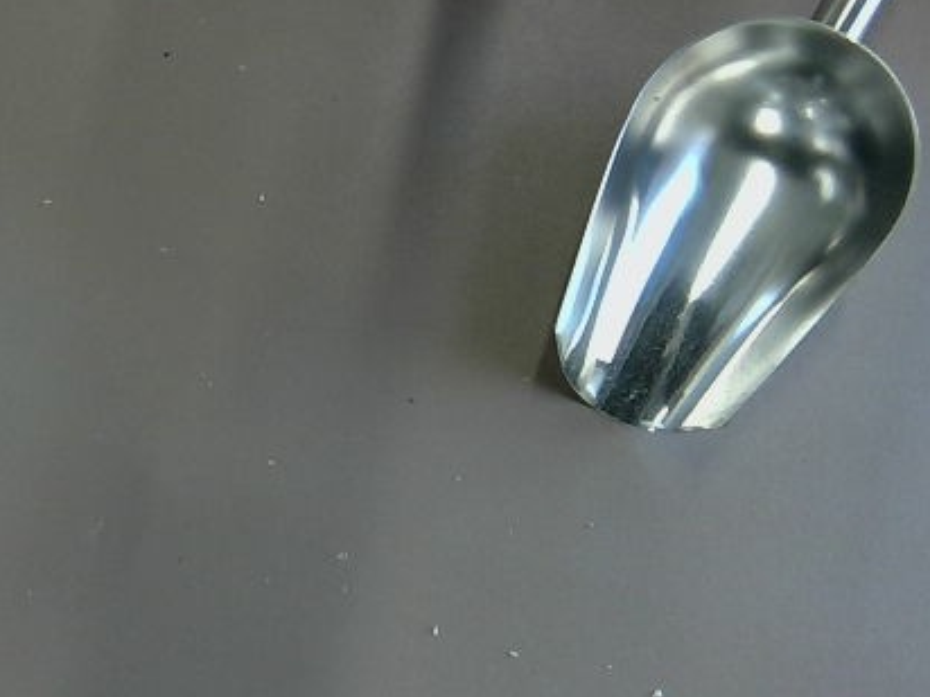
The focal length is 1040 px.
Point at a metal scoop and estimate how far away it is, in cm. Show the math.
Pixel: (730, 226)
Edge pixels: (689, 45), (902, 212)
Apparent span = √((902 - 689)² + (212 - 45)²) = 271 px
True span ≈ 8.9 cm
Distance from the camera = focal length × true span / apparent span = 1040 × 8.9 / 271 = 34.2 cm
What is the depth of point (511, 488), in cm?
38.3
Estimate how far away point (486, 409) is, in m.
0.39
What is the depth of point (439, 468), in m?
0.39
